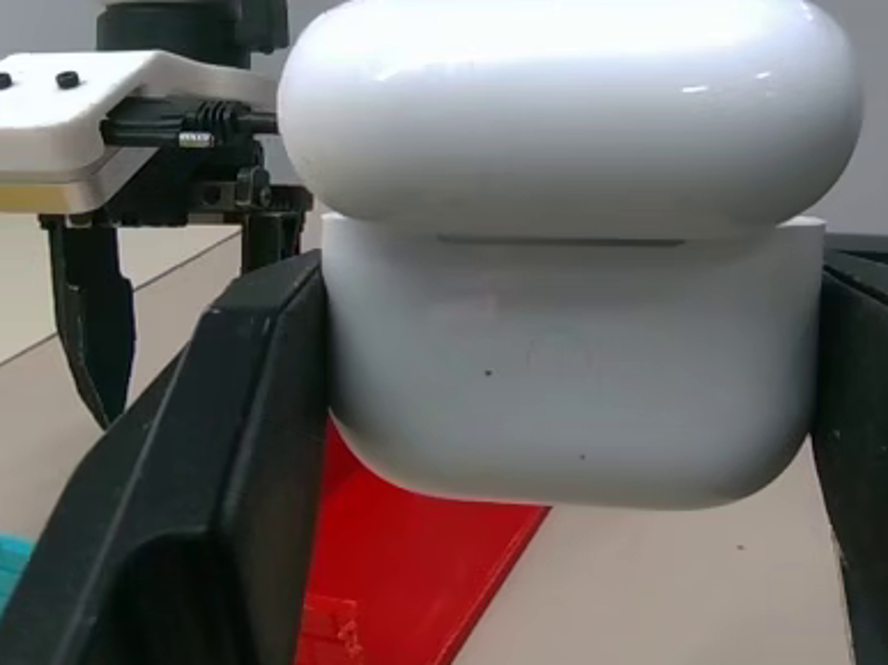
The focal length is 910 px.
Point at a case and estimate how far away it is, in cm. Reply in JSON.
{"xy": [576, 277], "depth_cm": 8.7}
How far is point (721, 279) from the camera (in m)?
0.084
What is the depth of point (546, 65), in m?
0.075
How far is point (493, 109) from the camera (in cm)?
7.5
